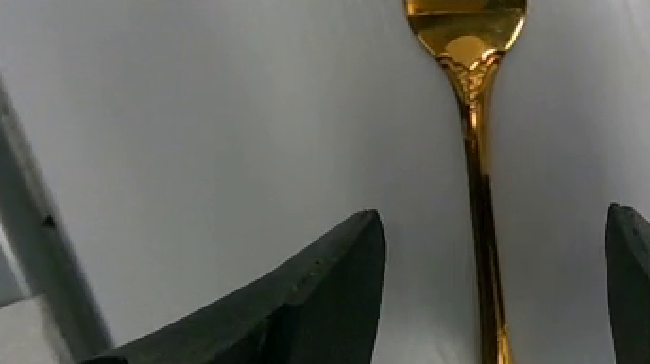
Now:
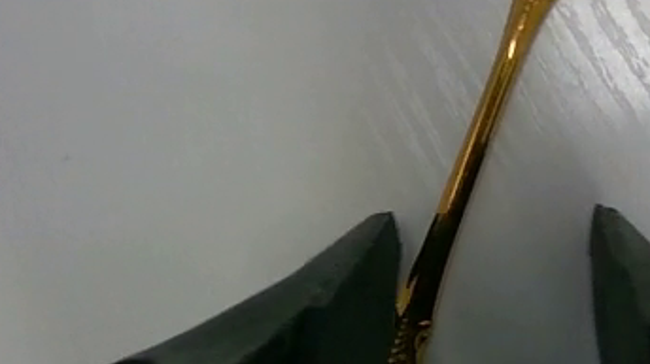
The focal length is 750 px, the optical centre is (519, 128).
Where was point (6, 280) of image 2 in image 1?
out of view
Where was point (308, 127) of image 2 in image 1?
out of view
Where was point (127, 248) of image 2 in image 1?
out of view
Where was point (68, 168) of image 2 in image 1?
out of view
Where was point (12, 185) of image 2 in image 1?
out of view
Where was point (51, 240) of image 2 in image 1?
out of view
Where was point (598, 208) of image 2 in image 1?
moved
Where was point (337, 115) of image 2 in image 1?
out of view
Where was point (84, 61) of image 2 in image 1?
out of view
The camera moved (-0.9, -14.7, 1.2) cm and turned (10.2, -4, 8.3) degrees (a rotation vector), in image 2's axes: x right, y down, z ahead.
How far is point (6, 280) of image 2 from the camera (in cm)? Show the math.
Match in image 1: out of view, so can't triangulate
Depth ≈ 16.2 cm
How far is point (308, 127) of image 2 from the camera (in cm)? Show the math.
Match in image 1: out of view, so can't triangulate
Depth ≈ 15.5 cm
